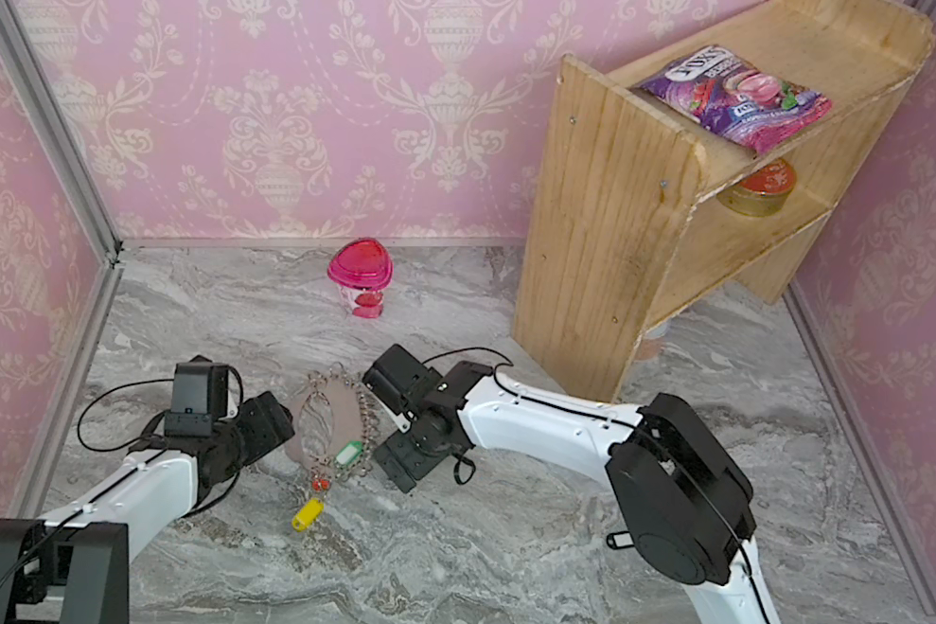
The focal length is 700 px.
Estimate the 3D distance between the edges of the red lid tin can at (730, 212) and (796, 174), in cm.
10.1
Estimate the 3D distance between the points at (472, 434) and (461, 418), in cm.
1.9
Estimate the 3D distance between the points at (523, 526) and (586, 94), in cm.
53.4
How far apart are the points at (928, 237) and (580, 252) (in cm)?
48.8
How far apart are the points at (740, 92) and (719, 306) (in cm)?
50.3
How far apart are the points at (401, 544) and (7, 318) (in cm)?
62.3
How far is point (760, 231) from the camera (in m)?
0.95
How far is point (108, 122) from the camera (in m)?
1.09
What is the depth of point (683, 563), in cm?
54.9
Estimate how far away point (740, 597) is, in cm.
57.9
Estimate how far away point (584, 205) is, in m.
0.81
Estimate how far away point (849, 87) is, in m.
0.80
